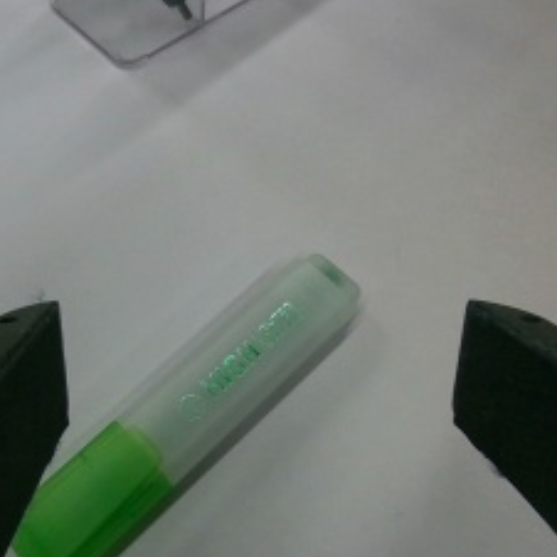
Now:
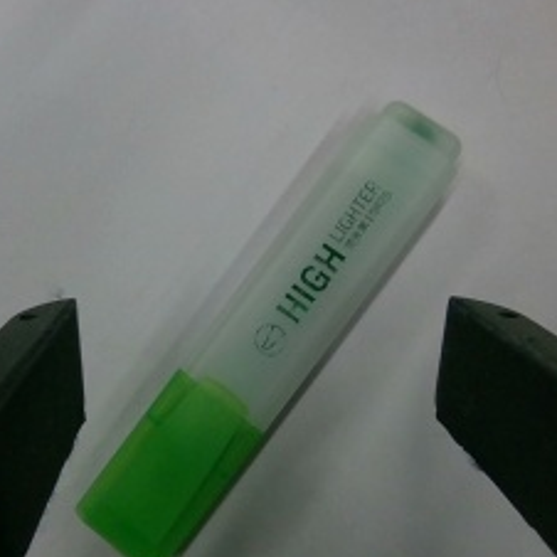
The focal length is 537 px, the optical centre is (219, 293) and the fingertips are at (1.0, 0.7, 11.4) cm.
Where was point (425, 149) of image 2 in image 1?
[332, 287]
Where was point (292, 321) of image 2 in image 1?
[211, 396]
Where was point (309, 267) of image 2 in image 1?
[231, 357]
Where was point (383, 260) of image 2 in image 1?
[291, 361]
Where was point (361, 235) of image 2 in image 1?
[274, 339]
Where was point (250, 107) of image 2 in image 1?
[210, 241]
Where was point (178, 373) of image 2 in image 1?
[113, 423]
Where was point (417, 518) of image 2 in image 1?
out of view
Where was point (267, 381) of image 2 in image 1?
[184, 440]
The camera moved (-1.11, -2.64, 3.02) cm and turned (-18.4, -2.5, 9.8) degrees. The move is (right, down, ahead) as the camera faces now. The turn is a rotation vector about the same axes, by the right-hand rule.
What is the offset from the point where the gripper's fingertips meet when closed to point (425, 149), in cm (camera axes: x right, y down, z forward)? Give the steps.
Same point in image 1: (332, 287)
Lens distortion: small
With the camera's turn undone = (332, 287) rotated by (18.4, 2.5, -9.8) degrees = (346, 84)
Shift in x = 346 - 425 = -79 px
Pixels from centre = 346 - 219 = 127 px
Depth = (focal length · move right - pixels from centre · move ahead) / shift = (537 · (-1.11) - 127 · 3.02) / (-79) = (-596.07 - 383.54) / (-79) = -979.61 / (-79) = 12.4 cm
Right of the camera = (x - centre x) · depth / focal length = (425 - 219) · 12.4 / 537 = 4.8 cm
Down from the camera = (y - centre y) · depth / focal length = (149 - 293) · 12.4 / 537 = -3.3 cm
Offset = (right, down, depth) - fingertips = (4.8, -3.3, 12.4) - (1.0, 0.7, 11.4) = (3.8, -4.0, 1.0) cm
If I closed now, would that point be between the fingertips? no
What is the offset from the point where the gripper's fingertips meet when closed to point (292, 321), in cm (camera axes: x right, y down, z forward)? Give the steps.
Same point in image 1: (211, 396)
Lens distortion: small
With the camera's turn undone = (211, 396) rotated by (18.4, 2.5, -9.8) degrees = (237, 221)
Shift in y = 221 - 321 = -100 px
Pixels from centre = 221 - 293 = -72 px
Depth = (focal length · move down - pixels from centre · move ahead) / shift = (537 · (-2.64) - (-72) · 3.02) / (-100) = (-1417.68 - (-217.44)) / (-100) = -1200.24 / (-100) = 12.0 cm
Right of the camera = (x - centre x) · depth / focal length = (292 - 219) · 12.0 / 537 = 1.6 cm
Down from the camera = (y - centre y) · depth / focal length = (321 - 293) · 12.0 / 537 = 0.6 cm
Offset = (right, down, depth) - fingertips = (1.6, 0.6, 12.0) - (1.0, 0.7, 11.4) = (0.6, -0.1, 0.6) cm
If I closed now, would that point be between the fingertips? maybe
